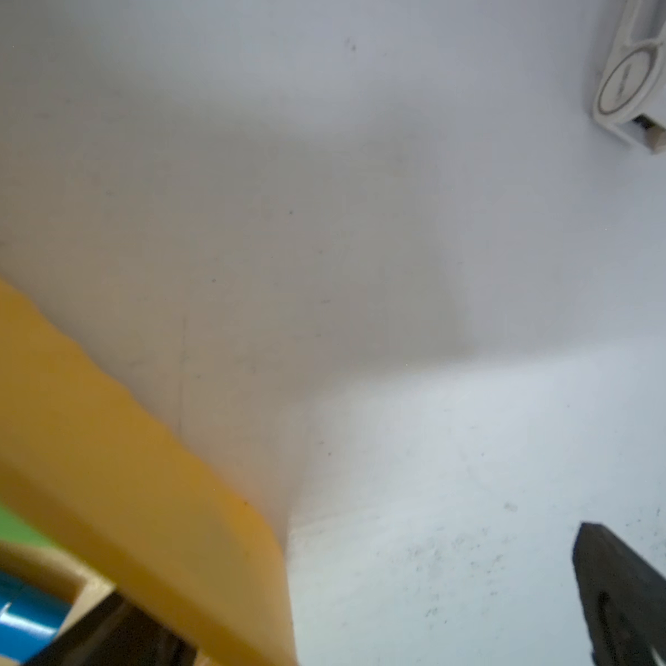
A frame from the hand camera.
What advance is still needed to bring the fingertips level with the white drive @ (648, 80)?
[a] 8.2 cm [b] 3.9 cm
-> [a] 8.2 cm
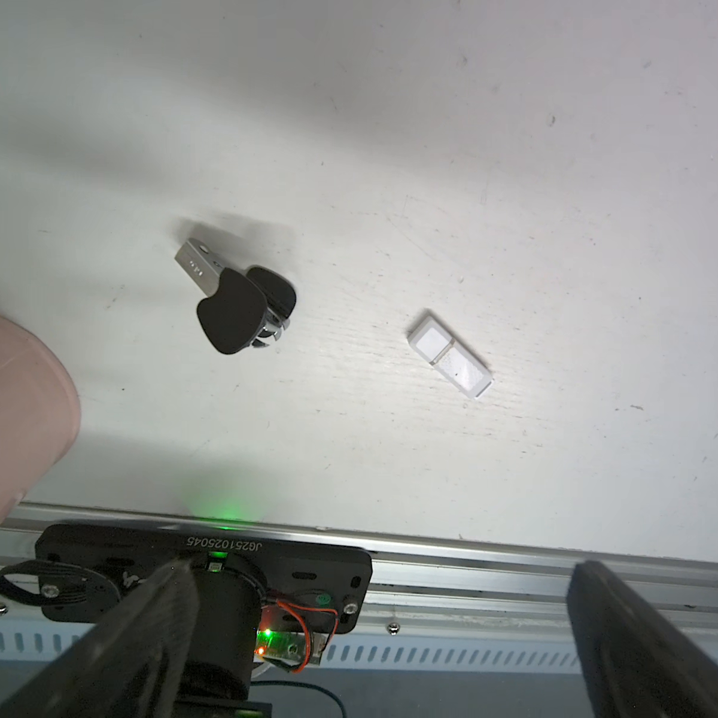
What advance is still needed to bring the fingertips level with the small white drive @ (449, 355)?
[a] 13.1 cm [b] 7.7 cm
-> [a] 13.1 cm
